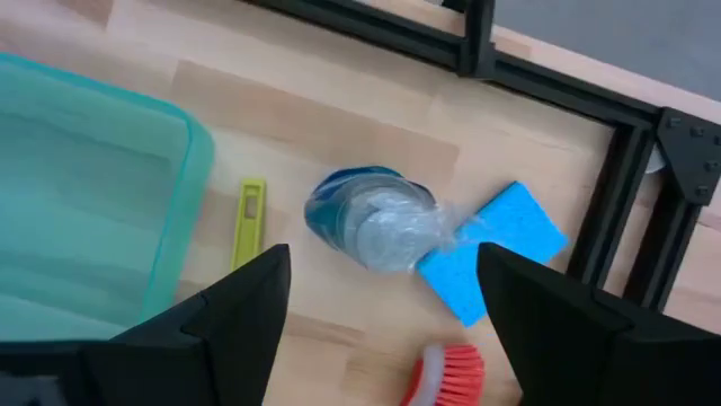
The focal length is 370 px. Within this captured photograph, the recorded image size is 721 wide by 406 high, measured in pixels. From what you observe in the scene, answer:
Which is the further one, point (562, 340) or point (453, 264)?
point (453, 264)

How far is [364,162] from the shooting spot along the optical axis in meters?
0.285

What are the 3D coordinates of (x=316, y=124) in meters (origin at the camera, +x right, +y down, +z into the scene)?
(-0.033, -0.058, 0.280)

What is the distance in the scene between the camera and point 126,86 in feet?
0.886

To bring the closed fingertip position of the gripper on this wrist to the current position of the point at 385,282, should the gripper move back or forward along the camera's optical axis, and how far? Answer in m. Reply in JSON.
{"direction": "forward", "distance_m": 0.184}

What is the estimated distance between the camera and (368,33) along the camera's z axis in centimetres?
26.5

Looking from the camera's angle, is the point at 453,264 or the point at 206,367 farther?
the point at 453,264

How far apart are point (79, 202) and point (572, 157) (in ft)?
1.266

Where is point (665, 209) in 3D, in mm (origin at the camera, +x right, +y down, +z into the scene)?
(244, 7, 288)

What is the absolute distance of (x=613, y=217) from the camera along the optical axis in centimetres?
28.1

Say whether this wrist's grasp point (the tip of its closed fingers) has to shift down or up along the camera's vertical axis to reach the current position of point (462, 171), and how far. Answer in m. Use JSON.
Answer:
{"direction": "up", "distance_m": 0.041}

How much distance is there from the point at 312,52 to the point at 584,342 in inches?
10.30

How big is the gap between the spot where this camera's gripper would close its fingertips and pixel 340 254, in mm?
184

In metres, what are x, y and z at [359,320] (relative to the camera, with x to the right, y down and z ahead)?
(0.001, 0.096, 0.295)

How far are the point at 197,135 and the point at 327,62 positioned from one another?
112 millimetres

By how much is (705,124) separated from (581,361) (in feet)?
1.030

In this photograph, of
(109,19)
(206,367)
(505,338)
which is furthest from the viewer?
(109,19)

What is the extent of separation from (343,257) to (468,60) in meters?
0.172

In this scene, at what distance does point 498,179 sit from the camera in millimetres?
290

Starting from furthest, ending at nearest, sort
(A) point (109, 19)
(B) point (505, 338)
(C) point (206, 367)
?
(A) point (109, 19) > (B) point (505, 338) > (C) point (206, 367)

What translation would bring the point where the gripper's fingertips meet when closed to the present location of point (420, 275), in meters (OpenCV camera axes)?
(0.039, 0.041, 0.185)

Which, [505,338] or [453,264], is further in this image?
[453,264]

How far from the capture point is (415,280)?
294 millimetres

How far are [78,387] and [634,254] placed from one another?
1.201 feet

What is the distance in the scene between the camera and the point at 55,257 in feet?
0.913

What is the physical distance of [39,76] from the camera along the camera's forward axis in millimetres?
266

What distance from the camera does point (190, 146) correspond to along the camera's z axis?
27.6 centimetres
